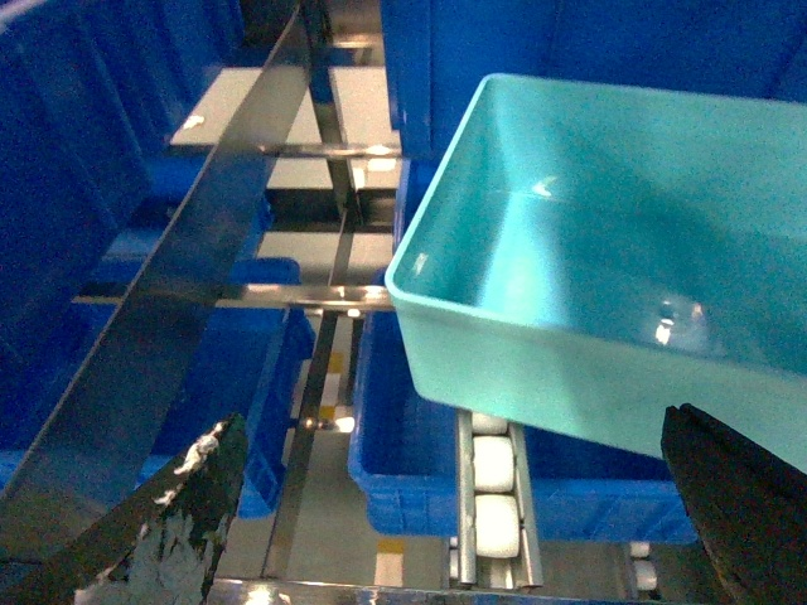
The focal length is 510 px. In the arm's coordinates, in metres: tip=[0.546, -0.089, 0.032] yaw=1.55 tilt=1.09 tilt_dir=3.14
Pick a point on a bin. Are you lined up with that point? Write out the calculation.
Bin: at (605, 265)
Spot straight below the gripper: (453, 550)
Error right in the picture ≈ 0.124 m
Error up in the picture ≈ 0.193 m
Picture right, in the arm's axes = (cos(yaw), sin(yaw)) = (cos(1.55), sin(1.55)) = (0.021, 1.000)
Picture up, in the arm's axes = (-sin(yaw), cos(yaw)) = (-1.000, 0.021)
Move = error right × picture right + error up × picture up = 0.124 × (0.021, 1.000) + 0.193 × (-1.000, 0.021) = (-0.190, 0.128) m
Goal = tip + move = (0.546, -0.089) + (-0.190, 0.128) = (0.356, 0.039) m
Distance to move = √((-0.190)² + 0.128²) = 0.229 m
Lined up (within 0.02 m)? 0.229 ≥ 0.02, so no
